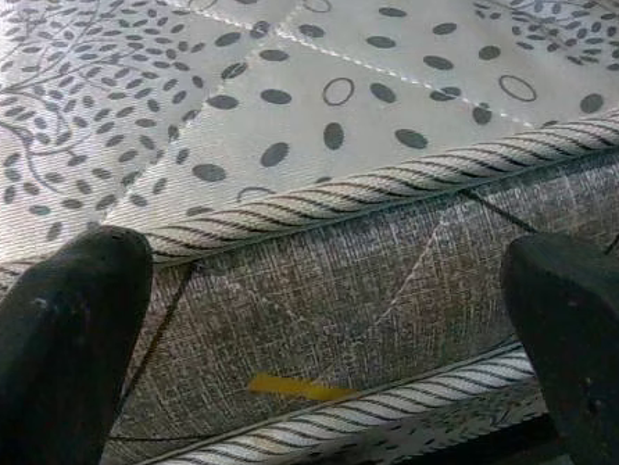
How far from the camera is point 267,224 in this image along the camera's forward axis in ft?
0.417

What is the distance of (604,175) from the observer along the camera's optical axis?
144 millimetres

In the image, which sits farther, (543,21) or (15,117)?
(543,21)

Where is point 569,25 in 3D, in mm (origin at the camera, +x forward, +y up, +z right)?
(172, 63, 80)

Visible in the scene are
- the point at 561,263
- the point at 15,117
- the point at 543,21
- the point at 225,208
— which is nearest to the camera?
the point at 561,263

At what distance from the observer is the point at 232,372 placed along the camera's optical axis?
141 millimetres

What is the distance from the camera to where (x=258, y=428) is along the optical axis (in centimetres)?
15.6

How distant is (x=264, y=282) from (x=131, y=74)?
0.246 feet

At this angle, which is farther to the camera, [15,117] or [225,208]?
[15,117]

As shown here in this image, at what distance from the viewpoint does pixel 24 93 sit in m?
0.155

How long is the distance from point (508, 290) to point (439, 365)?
6.4cm

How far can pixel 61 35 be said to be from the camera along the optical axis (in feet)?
0.557

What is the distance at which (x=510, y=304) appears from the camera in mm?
102

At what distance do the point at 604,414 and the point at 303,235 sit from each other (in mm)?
75

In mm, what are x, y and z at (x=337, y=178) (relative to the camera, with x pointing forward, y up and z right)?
(136, 13, 7)

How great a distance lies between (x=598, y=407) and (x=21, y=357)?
7.1 centimetres

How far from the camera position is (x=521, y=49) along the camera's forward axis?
0.545 feet

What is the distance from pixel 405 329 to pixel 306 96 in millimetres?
68

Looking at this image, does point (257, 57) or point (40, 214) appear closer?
point (40, 214)

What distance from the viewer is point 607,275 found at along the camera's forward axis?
0.075 m

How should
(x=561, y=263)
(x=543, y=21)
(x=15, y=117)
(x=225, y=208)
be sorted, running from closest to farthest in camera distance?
(x=561, y=263) → (x=225, y=208) → (x=15, y=117) → (x=543, y=21)

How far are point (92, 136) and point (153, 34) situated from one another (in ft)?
0.143

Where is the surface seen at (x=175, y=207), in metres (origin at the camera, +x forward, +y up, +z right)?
(0.133, 0.006, -0.032)
